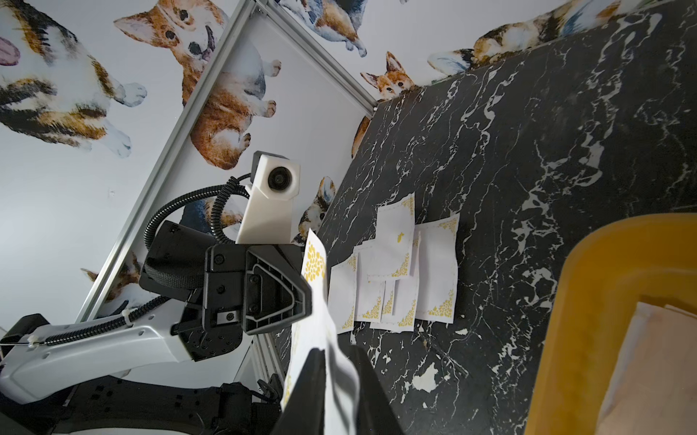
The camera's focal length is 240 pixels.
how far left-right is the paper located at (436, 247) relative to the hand It's 14.4 centimetres right.
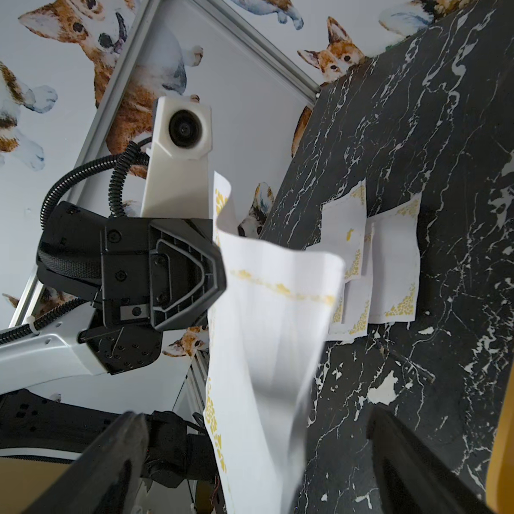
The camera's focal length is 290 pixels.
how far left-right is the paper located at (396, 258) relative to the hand It's 16.0 centimetres right.
